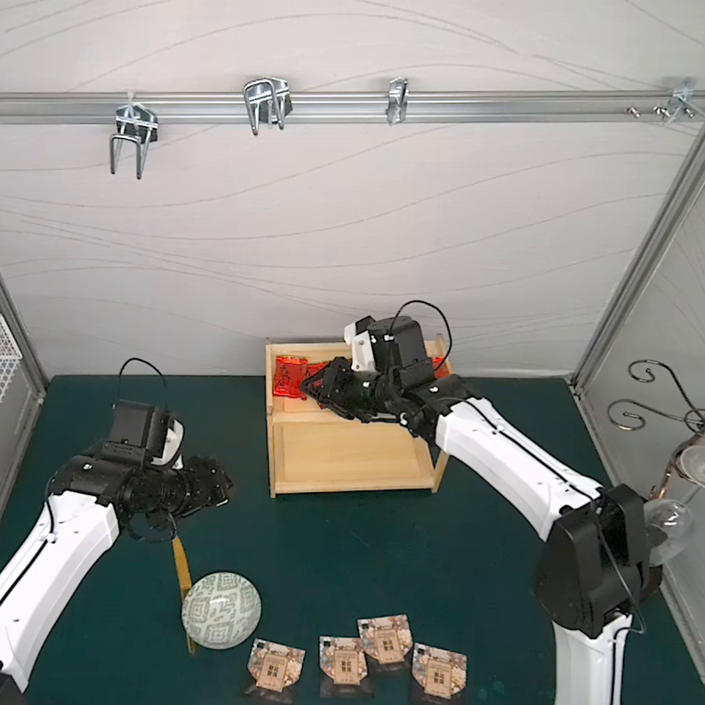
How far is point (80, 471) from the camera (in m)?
0.57
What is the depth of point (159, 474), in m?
0.69
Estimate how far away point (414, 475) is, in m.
1.05
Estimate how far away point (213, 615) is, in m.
0.89
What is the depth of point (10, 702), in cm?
40.9
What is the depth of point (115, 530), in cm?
56.7
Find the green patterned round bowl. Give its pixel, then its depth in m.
(222, 609), 0.902 m
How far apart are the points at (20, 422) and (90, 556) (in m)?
0.78
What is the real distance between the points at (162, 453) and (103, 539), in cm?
14.8
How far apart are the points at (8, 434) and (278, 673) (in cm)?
75.0
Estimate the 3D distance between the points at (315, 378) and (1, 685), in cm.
57.3
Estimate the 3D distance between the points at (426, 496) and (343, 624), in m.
0.30
